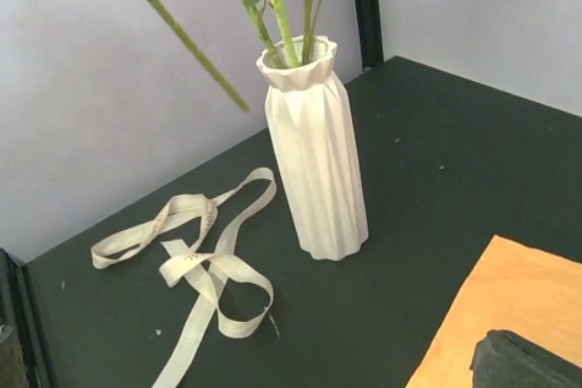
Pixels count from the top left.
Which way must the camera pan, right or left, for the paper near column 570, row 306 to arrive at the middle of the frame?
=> Right.
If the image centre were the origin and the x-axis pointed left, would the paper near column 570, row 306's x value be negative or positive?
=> Negative.
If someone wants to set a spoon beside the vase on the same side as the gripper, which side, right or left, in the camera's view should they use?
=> Left.
